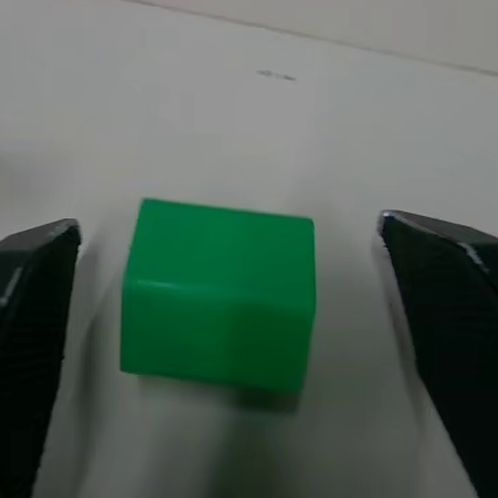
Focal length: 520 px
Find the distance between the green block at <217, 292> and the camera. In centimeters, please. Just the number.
8.1
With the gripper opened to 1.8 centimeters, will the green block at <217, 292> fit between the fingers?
no
